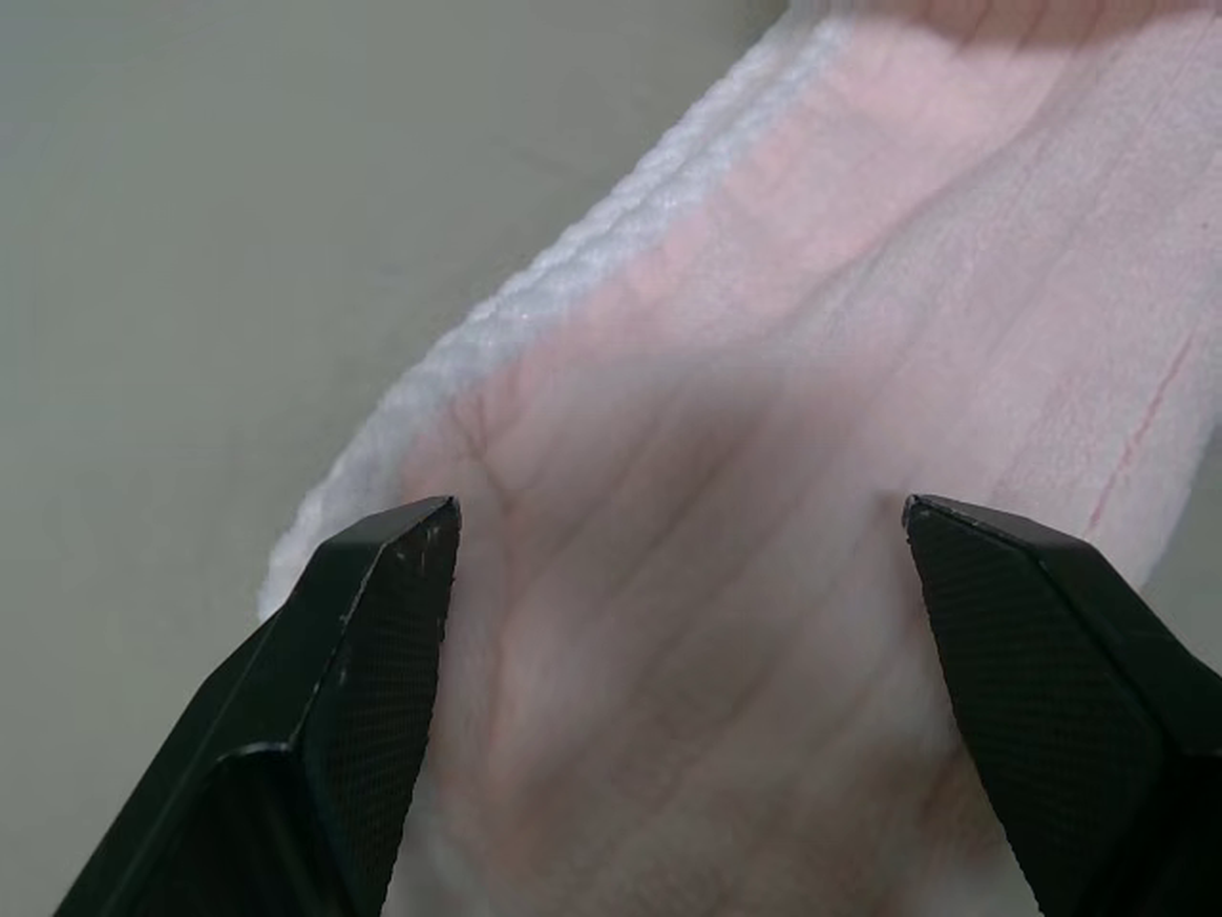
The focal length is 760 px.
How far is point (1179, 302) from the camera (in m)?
0.116
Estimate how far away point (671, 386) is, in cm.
11.5
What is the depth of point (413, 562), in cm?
8.3
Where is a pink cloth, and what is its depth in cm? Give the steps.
Location: (930, 276)
Edges: (348, 458), (1198, 458)
Span in pixels = 1198 - 348 = 850 px
True span: about 12.7 cm
Depth = focal length * true span / span in pixels = 760 * 12.7 / 850 = 11.4 cm
